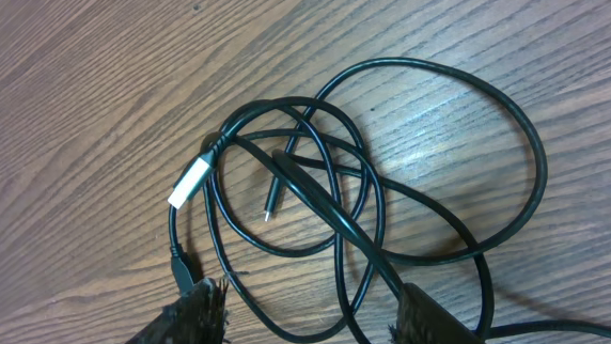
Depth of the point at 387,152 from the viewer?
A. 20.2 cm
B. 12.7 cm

A.

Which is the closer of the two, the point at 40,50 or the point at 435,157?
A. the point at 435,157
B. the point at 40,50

A.

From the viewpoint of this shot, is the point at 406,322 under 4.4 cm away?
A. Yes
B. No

B.

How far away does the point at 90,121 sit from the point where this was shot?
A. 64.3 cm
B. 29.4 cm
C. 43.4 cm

B.

